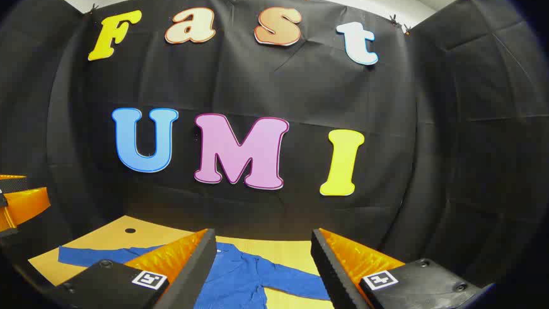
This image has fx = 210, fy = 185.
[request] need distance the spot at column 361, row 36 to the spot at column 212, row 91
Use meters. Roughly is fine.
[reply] Roughly 0.86 m in a straight line.
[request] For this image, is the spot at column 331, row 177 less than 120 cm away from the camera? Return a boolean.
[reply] True
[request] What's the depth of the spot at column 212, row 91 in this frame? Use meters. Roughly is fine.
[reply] That's 0.81 m.
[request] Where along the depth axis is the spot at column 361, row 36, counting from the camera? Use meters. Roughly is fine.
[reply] Looks like 0.85 m.
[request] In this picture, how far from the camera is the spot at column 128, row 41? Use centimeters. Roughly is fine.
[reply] Maybe 70 cm.
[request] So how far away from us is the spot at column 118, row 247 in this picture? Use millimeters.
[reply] Its depth is about 560 mm.
